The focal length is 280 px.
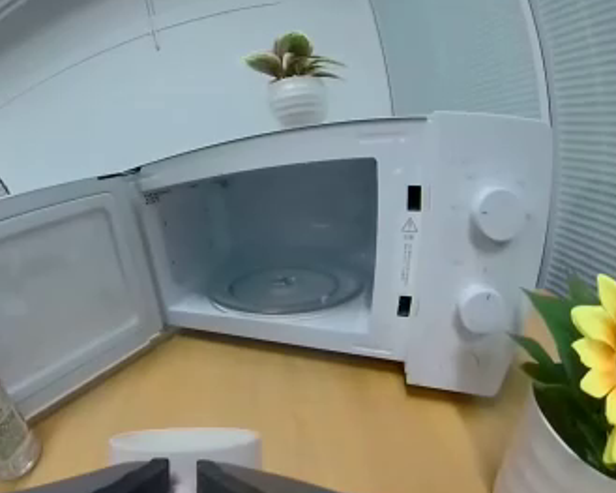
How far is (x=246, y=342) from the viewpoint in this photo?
37.5cm

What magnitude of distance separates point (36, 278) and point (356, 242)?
51.2 centimetres

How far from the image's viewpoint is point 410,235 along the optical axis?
28.2 cm

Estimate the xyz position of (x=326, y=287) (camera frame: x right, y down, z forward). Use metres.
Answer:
(0.029, 0.060, 0.442)

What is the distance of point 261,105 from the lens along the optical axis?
6.194 feet

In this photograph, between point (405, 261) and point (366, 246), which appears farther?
point (366, 246)

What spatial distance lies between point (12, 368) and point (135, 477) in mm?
268

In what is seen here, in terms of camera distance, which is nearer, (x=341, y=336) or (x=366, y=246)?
(x=341, y=336)

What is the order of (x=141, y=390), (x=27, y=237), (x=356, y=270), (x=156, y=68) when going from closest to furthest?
(x=27, y=237), (x=141, y=390), (x=356, y=270), (x=156, y=68)

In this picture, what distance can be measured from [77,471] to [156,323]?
0.779ft

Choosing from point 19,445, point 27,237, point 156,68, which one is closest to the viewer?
point 19,445

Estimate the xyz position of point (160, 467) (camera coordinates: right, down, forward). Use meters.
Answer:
(-0.050, 0.083, 0.075)

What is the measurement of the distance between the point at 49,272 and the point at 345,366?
1.191ft

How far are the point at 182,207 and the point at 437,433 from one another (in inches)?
17.67

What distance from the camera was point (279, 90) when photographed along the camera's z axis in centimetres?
26.4

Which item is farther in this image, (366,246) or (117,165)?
(117,165)

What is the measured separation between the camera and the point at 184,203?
17.54 inches

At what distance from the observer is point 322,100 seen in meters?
0.273

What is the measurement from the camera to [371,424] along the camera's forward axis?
0.245 metres

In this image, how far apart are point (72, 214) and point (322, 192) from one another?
0.421 m

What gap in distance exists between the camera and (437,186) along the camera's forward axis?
25.6 cm

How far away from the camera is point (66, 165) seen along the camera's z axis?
67.47 inches

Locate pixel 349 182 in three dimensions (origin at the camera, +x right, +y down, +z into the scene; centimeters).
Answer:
(7.4, -11.2, 54.2)
